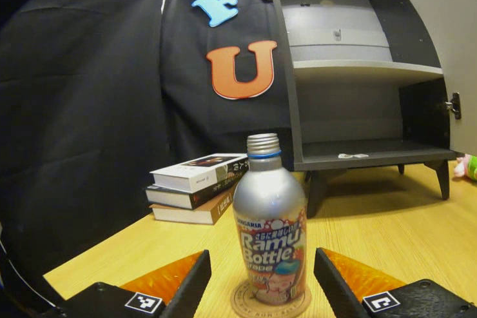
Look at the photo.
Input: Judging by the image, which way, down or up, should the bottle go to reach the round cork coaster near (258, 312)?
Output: Down.
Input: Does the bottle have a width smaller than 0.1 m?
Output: Yes.
